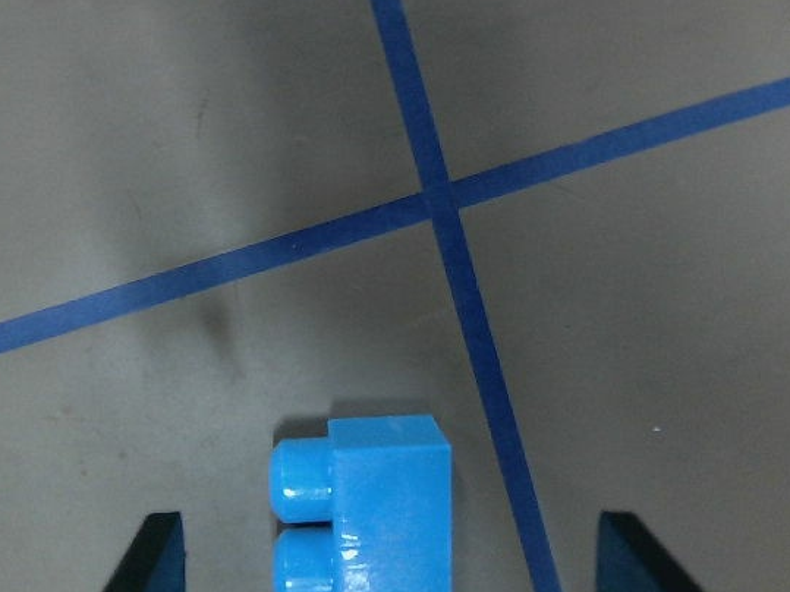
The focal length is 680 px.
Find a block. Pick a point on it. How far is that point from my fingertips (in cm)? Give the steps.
Where the fingertips would meet: at (395, 523), depth ≈ 16.0 cm
Block: at (373, 482), depth ≈ 21.2 cm
Forward = object depth - fingertip depth = 21.2 - 16.0 = 5.2 cm
Right of the fingertips ≈ -0.3 cm
Down from the fingertips ≈ 0.6 cm
Distance = √(forward² + right² + down²) = √(5.2² + (-0.3)² + 0.6²) = 5.2 cm
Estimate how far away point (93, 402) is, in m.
0.23
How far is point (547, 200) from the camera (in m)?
0.24
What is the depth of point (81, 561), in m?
0.24
